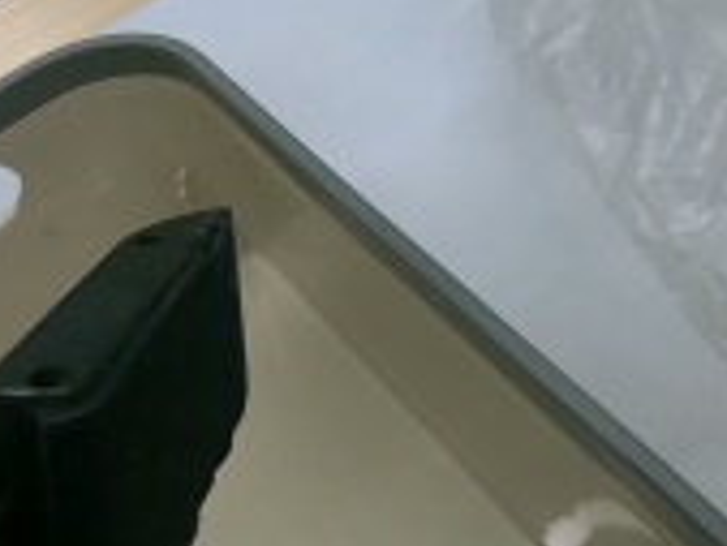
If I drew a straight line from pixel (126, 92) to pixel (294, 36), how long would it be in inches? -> 5.1 inches.
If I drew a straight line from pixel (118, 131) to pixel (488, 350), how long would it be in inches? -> 5.6 inches.
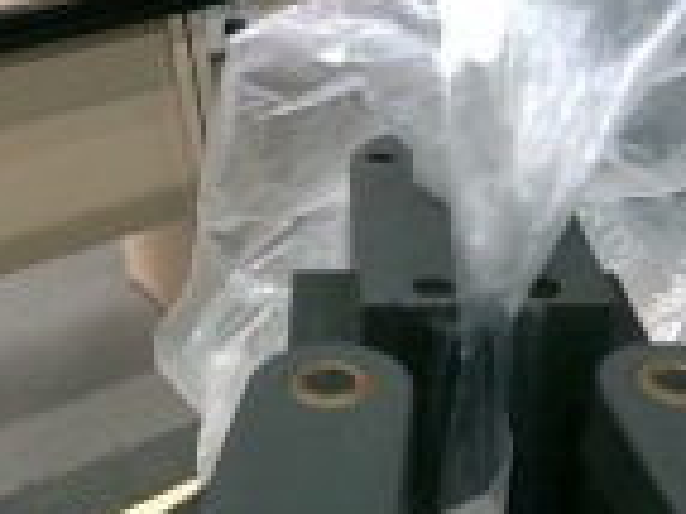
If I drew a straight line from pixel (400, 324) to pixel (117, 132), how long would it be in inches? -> 64.9 inches.
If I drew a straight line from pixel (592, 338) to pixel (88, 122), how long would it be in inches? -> 64.2 inches.
